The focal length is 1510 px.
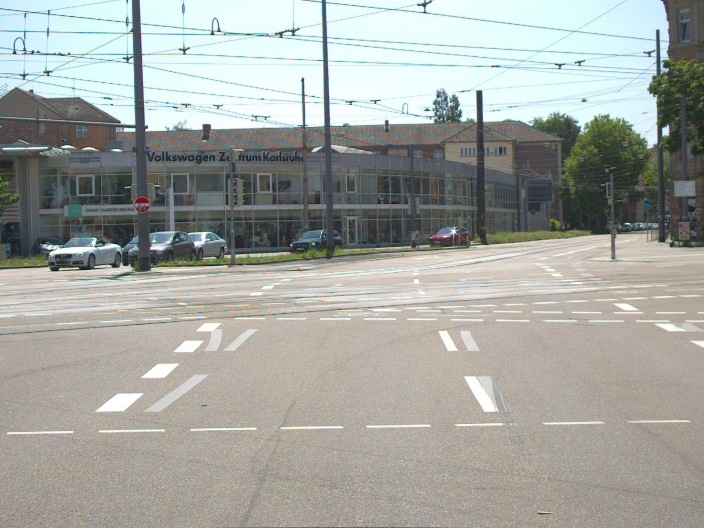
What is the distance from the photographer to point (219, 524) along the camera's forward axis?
7.89 meters

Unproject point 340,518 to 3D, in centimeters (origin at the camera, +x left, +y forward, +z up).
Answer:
(6, 814, -136)

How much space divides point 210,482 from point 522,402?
5.06 m

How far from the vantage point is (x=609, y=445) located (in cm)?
1101

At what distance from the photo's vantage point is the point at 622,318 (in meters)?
24.2

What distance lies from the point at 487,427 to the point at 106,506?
14.2 feet

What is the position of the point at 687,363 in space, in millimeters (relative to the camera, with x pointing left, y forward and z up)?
(-3885, 17514, -1141)

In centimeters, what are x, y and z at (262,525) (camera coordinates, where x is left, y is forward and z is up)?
(47, 798, -137)

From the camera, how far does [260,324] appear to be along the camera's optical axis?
22885mm

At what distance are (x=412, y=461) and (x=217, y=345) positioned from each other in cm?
958

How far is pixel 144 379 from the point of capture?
1570 centimetres

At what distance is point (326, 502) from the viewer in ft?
28.2

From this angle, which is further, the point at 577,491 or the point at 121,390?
the point at 121,390

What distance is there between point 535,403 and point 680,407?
1283mm

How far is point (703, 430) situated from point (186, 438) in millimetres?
4036

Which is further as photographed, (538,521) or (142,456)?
(142,456)

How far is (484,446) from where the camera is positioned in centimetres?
1097

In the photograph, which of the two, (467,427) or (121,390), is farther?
(121,390)

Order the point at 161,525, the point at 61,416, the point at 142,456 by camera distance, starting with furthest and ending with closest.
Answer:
1. the point at 61,416
2. the point at 142,456
3. the point at 161,525

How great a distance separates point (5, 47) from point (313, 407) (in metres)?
20.3

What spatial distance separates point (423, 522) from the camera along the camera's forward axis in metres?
8.08

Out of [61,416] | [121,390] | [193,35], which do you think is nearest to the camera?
[61,416]

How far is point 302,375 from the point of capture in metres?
16.2
